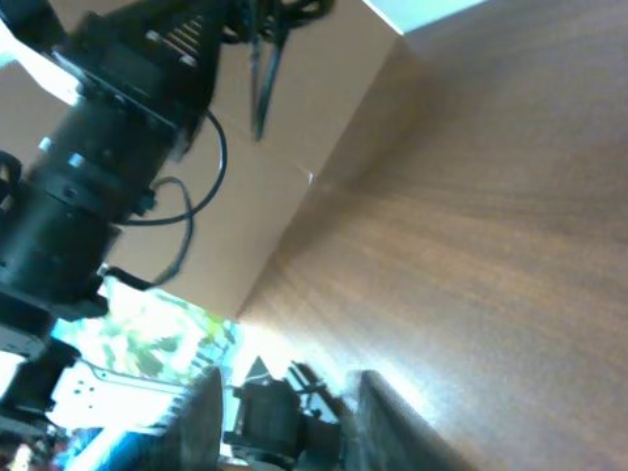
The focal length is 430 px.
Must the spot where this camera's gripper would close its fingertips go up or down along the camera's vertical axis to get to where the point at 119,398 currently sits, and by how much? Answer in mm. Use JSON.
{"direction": "down", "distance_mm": 126}

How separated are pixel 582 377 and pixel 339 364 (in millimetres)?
333

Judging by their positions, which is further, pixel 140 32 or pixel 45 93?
pixel 45 93

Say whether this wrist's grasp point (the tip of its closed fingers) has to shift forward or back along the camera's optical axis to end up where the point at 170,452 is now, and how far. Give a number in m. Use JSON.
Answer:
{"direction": "back", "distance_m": 0.037}

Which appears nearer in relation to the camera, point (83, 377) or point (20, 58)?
point (20, 58)

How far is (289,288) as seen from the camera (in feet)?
2.882

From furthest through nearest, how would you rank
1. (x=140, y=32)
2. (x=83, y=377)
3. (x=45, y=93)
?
1. (x=45, y=93)
2. (x=83, y=377)
3. (x=140, y=32)

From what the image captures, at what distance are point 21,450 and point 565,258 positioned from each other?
55.7cm

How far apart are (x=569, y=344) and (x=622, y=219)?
0.426 feet

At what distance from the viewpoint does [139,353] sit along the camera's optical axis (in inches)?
93.24

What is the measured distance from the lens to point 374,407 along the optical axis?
0.078 meters

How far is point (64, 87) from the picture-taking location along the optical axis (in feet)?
0.769

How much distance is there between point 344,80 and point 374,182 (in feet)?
1.121

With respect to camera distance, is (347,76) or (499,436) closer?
(499,436)

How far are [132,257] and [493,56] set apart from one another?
0.796 metres

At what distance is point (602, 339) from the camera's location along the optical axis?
0.373 m

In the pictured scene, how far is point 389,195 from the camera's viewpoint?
29.39 inches

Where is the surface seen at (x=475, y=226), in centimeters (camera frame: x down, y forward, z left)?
(-1.1, 55.3, -20.6)

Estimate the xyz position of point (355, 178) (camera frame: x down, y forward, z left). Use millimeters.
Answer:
(-117, 879, -84)

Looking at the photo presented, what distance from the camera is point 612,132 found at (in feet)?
1.516

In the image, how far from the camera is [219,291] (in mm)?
1000

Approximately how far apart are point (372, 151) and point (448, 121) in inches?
7.67

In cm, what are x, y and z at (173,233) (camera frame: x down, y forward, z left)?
(-0.4, 93.7, 31.5)

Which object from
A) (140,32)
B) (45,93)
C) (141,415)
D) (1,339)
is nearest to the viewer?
(140,32)

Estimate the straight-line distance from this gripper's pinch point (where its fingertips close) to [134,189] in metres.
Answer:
0.164

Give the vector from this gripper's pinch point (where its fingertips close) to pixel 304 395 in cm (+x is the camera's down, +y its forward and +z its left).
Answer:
(20.0, 52.7, 1.0)

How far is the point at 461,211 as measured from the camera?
0.588 meters
